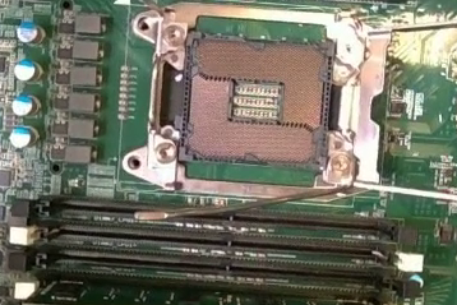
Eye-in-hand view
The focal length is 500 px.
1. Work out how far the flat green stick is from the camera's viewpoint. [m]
approx. 0.200 metres
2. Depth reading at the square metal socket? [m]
approx. 0.204 metres
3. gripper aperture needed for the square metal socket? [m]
approx. 0.058 metres
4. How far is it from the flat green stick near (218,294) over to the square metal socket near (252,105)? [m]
approx. 0.077 metres
